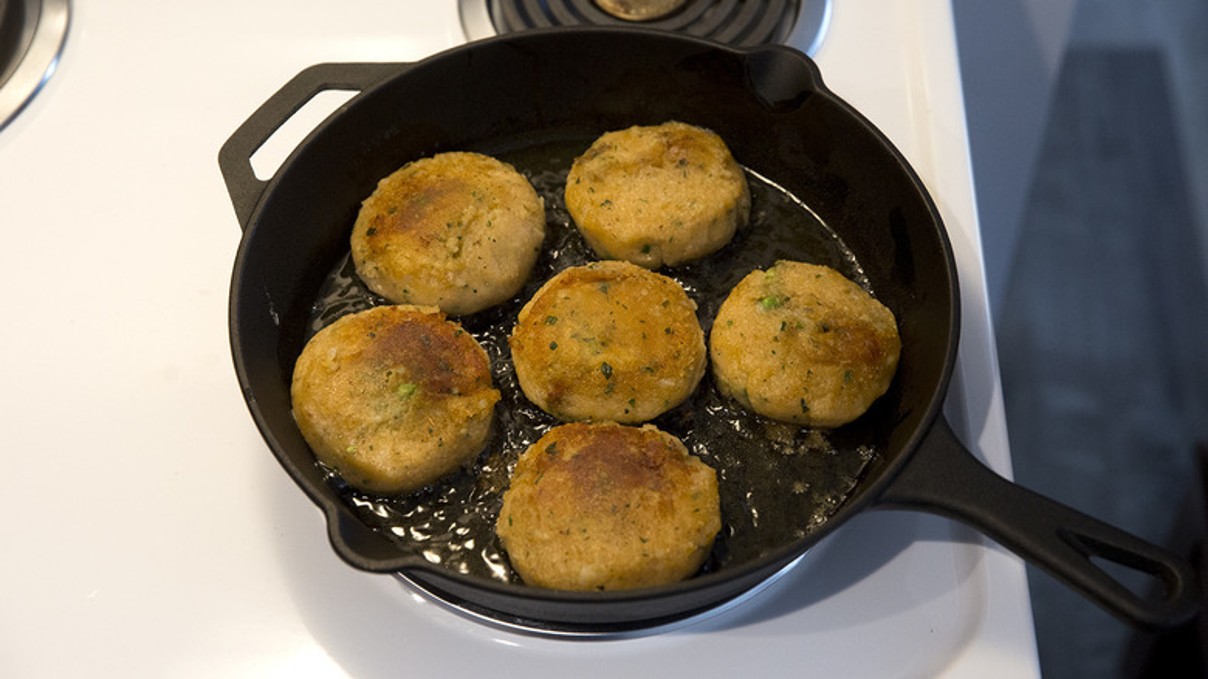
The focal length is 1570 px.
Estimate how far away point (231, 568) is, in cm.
58.6
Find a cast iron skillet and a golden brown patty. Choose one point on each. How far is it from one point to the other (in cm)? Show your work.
Cast iron skillet: pixel (778, 152), depth ≈ 66.7 cm
Golden brown patty: pixel (609, 509), depth ≈ 56.2 cm
Difference across the image ≈ 15.7 cm
Depth difference = 66.7 - 56.2 = 10.5 cm
Distance = sqrt(difference across the image^2 + depth difference^2) = sqrt(15.7^2 + 10.5^2) = 18.9 cm
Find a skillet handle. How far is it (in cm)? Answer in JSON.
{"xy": [1043, 532], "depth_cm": 51.6}
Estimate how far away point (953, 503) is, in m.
0.528
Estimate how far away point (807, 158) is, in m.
0.657
